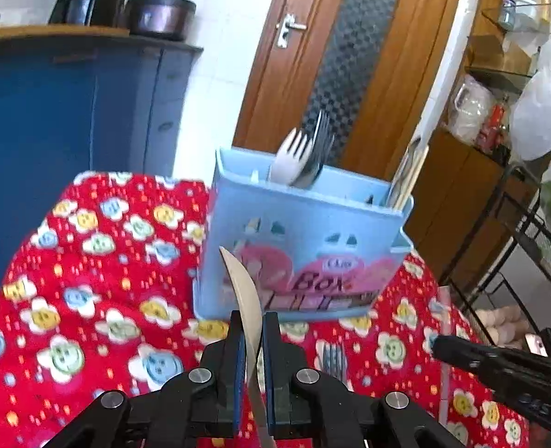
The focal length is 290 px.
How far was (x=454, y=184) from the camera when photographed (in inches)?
37.87

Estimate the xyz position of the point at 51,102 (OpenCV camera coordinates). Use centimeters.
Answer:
(-45.3, -26.6, 41.6)

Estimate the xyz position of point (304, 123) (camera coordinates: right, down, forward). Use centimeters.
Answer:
(14.4, -49.2, 134.2)

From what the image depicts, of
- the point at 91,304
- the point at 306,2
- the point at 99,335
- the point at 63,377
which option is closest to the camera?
the point at 63,377

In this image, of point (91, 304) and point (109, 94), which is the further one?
point (109, 94)

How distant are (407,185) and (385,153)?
4.103 ft

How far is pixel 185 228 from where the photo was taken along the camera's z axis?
345 mm

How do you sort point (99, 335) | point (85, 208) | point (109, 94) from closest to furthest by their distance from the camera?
point (99, 335) → point (85, 208) → point (109, 94)

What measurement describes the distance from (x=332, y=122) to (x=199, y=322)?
4.281 feet

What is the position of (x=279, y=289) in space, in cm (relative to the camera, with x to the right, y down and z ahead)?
(0.4, 5.3, 22.6)

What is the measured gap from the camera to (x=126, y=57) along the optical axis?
63.8 cm

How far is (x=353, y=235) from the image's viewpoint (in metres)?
0.211

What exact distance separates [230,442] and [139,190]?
0.338 metres

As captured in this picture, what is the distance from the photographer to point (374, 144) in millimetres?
1374

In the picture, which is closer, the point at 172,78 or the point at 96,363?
the point at 96,363

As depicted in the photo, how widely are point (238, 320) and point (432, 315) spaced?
0.310 metres

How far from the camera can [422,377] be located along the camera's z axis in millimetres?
237

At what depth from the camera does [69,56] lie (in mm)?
407

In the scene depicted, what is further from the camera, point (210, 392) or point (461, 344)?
point (461, 344)

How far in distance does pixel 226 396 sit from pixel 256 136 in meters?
1.393

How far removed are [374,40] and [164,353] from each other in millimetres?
1459

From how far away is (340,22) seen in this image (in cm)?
107.2

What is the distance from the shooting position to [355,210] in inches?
7.80
